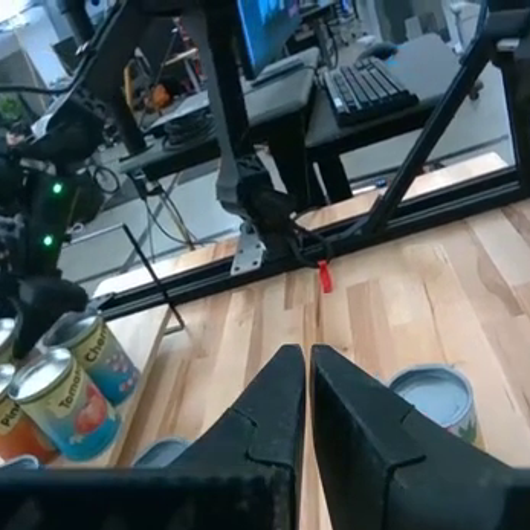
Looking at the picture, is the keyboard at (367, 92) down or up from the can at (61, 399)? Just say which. up
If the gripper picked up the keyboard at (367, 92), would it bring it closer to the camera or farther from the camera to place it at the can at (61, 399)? closer
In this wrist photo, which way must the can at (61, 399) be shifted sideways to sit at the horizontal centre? right
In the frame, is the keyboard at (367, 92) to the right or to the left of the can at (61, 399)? right
